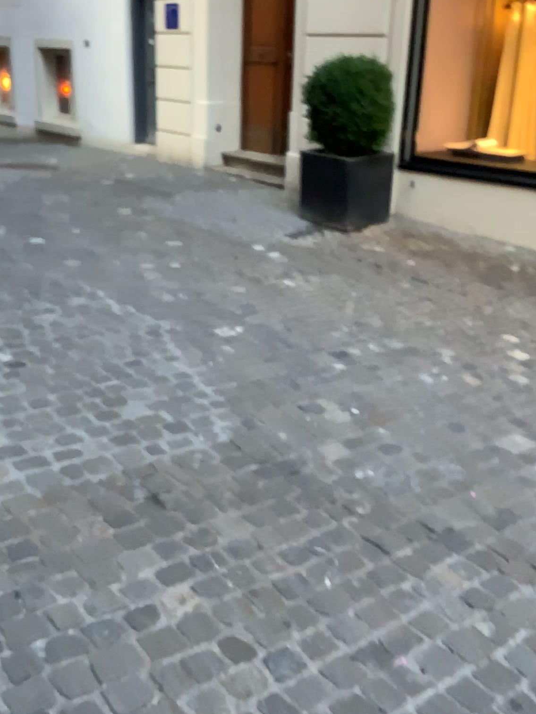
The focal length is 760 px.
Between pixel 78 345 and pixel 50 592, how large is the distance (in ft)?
5.77

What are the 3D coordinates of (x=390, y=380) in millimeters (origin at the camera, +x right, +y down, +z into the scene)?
(577, 111, 3605)

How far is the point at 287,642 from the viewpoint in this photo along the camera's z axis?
189 cm

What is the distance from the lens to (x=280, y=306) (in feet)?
14.6

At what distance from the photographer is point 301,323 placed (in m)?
4.20

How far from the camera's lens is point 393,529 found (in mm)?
2416

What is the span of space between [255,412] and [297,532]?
2.78 ft

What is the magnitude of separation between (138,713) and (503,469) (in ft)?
5.68

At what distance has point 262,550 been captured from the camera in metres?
2.23

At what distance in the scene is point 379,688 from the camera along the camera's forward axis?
1.78 metres

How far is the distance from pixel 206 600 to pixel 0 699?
0.54 metres

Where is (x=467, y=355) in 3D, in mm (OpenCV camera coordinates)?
(1073, -6, 4075)

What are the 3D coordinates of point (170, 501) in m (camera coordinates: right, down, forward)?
(-0.30, 0.45, 2.42)

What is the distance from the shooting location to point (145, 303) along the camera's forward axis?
4.25 metres

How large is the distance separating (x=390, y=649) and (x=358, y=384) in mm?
1719

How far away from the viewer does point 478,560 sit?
7.56 ft

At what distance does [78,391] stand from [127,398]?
0.66 feet

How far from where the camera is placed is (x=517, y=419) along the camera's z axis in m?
3.35
